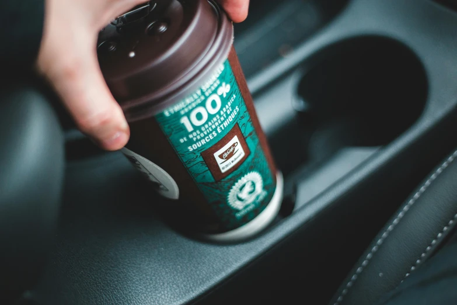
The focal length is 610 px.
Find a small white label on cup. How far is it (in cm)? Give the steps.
Position in the image: (154, 174)
Opposite edges: (123, 148), (178, 196)
Apparent size = √((178 − 123)² + (196 − 148)²) = 73 px
True size ≈ 4.2 cm
Depth = focal length × true size ÷ apparent size = 610 × 4.2 ÷ 73 = 35.1 cm
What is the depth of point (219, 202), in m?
0.367
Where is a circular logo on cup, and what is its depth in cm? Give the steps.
Position in the image: (246, 191)
Opposite edges: (230, 205), (261, 177)
Apparent size = √((261 − 230)² + (205 − 177)²) = 42 px
True size ≈ 2.6 cm
Depth = focal length × true size ÷ apparent size = 610 × 2.6 ÷ 42 = 37.8 cm
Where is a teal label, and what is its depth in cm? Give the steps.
Position in the image: (220, 149)
Opposite edges: (199, 88), (247, 221)
Apparent size = √((247 − 199)² + (221 − 88)²) = 141 px
True size ≈ 7.9 cm
Depth = focal length × true size ÷ apparent size = 610 × 7.9 ÷ 141 = 34.2 cm
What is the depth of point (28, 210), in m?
0.274
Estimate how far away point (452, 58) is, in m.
0.438
